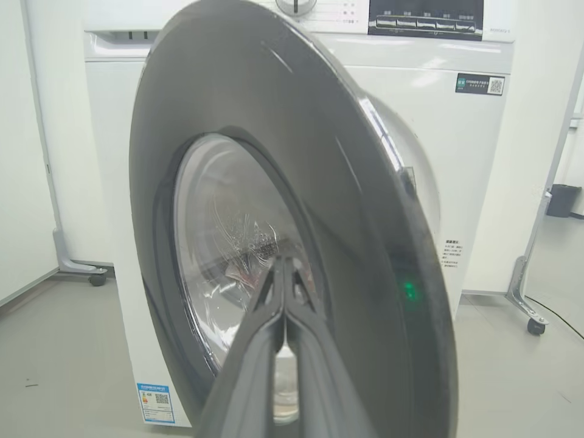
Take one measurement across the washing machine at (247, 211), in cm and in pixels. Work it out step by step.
Real span ≈ 53.9 cm
Opposite edges: (106, 204), (476, 223)
Apparent span = √((476 − 106)² + (223 − 204)²) = 370 px
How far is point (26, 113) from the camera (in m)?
0.833
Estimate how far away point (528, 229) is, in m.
1.045
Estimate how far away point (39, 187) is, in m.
0.915
